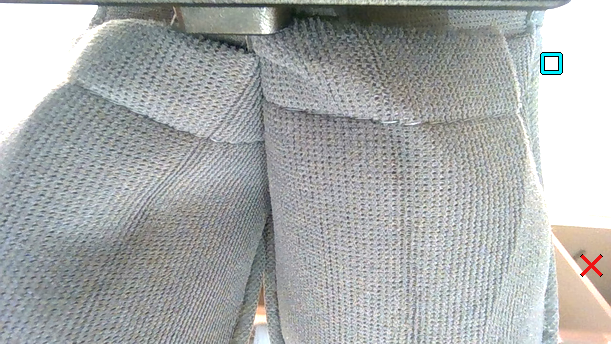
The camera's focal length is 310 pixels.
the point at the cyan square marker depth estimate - 0.682 metres.
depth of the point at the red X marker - 0.919 metres.
